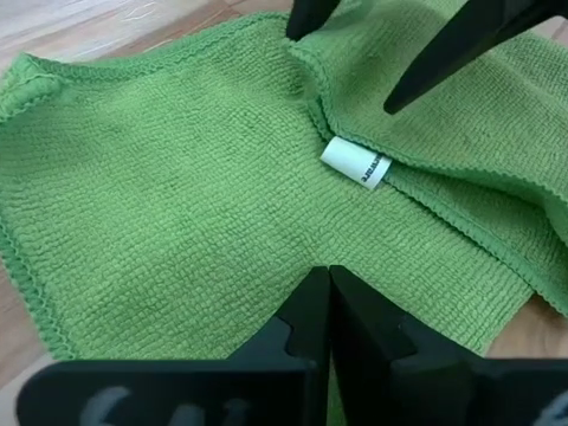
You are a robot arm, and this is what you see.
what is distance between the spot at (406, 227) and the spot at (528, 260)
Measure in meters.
approximately 0.041 m
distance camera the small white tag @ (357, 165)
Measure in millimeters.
approximately 126 mm
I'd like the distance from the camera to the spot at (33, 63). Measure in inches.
approximately 4.5 in
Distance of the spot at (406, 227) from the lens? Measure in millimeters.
approximately 124 mm
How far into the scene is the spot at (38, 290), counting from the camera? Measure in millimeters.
approximately 91 mm
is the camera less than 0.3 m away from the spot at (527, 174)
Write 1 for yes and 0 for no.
1
